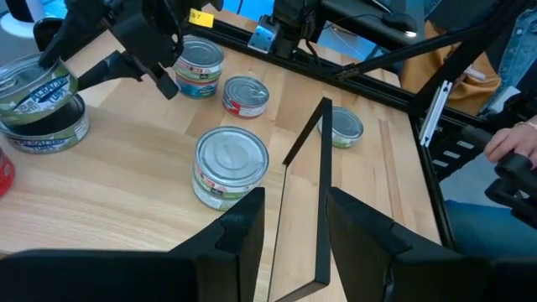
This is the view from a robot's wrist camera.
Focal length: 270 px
Prompt: Based on the wrist camera, what up or down move of the end effector aligns it with the can at pixel 38,89 (mm)? Tell me briefly.
Response: A correction of 23 mm up.

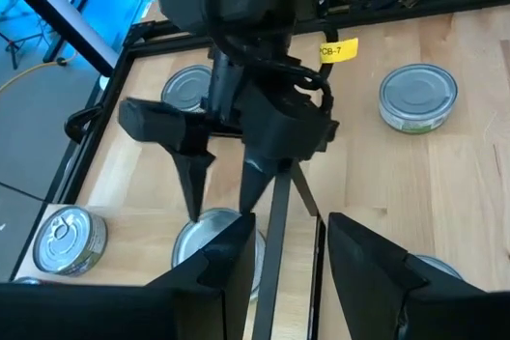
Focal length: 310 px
Prompt: Based on the wrist camera, what up or down move of the end effector aligns it with the silver-topped tin at pixel 198,232 (mm)? Tell me briefly.
Response: A correction of 93 mm down.

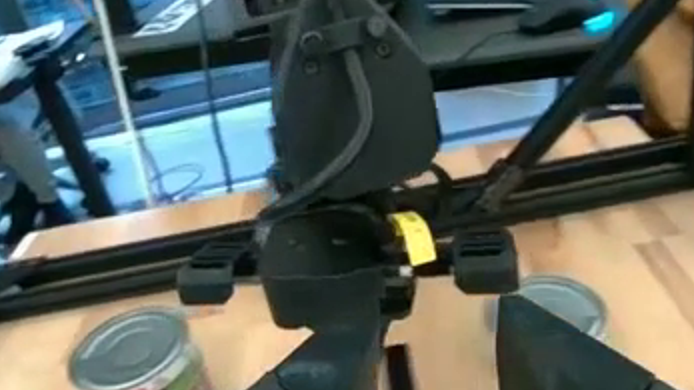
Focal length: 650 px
Prompt: Based on the wrist camera, what up or down move of the end effector aligns it with the blue-and-red-labelled tin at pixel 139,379 (mm)? Tell me briefly.
Response: A correction of 191 mm down.

